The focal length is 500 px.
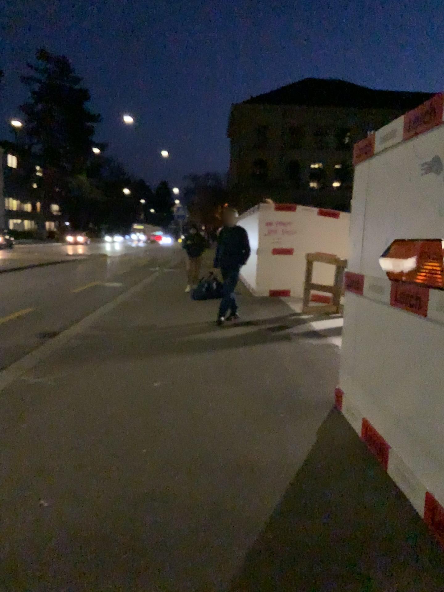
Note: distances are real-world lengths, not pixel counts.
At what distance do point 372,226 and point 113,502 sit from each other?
94.6 inches

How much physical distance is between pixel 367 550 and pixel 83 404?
2.48m

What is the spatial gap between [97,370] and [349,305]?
2.62m

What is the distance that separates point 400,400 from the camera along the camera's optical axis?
281cm

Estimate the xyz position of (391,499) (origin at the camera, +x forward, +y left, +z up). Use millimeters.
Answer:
(2607, -890, -1101)

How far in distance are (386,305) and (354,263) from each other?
0.68 meters

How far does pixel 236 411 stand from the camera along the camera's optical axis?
387 centimetres

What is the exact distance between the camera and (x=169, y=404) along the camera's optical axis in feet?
13.1

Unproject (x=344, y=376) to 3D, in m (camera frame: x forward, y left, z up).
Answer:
(3.71, -0.92, -0.65)

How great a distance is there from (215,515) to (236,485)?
12.6 inches

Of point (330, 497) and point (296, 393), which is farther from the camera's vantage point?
point (296, 393)

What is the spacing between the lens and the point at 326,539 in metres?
2.28

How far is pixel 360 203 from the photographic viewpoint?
11.5ft

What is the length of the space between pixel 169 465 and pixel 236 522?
70 centimetres

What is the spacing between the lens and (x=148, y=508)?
2467 mm

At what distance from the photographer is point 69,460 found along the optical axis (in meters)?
2.99

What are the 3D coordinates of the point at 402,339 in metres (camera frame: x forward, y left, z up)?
(2.78, -1.01, -0.28)

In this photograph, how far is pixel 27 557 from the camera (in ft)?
6.86

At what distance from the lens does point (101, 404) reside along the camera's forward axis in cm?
395
